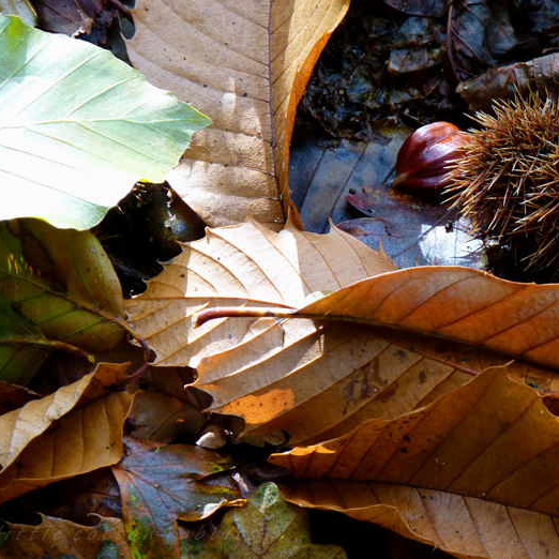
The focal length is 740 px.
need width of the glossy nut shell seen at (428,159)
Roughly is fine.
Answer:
2 centimetres
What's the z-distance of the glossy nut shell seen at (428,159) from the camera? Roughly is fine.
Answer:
19 centimetres
